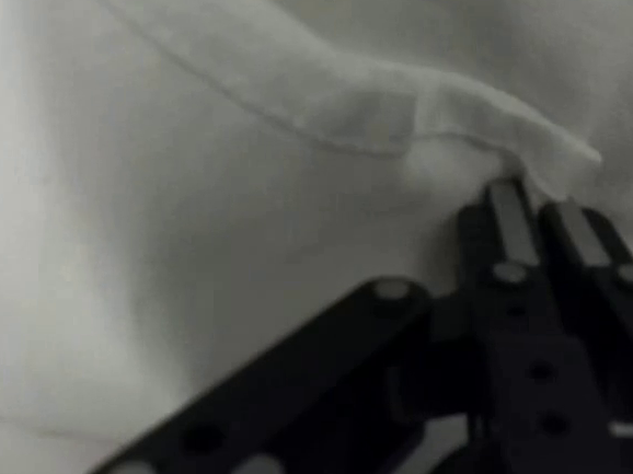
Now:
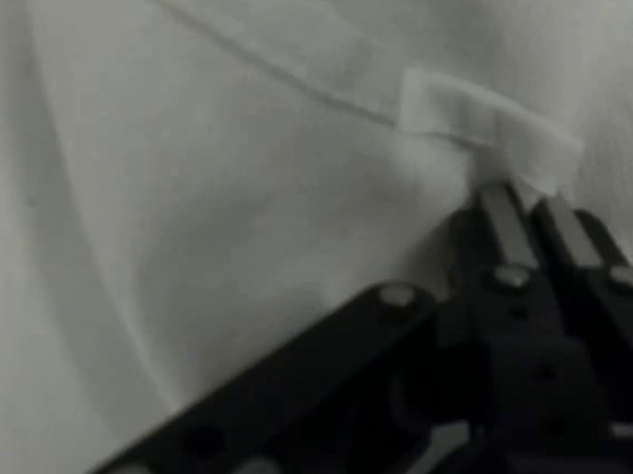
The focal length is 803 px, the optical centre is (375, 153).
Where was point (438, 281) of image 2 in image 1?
moved
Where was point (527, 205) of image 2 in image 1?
moved
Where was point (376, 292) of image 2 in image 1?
on the gripper
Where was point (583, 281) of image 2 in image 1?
on the gripper
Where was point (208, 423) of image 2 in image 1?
on the gripper
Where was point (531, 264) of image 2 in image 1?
on the gripper
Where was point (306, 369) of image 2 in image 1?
on the gripper
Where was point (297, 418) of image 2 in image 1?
on the gripper
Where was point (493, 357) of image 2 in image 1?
on the gripper
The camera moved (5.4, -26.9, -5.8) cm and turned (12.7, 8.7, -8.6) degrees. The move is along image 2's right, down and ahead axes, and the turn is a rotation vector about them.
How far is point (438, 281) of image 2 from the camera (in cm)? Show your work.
Match in image 1: it moved, so can't triangulate
Depth ~ 16.8 cm
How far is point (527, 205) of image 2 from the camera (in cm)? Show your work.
Match in image 1: it moved, so can't triangulate
Depth ~ 16.7 cm
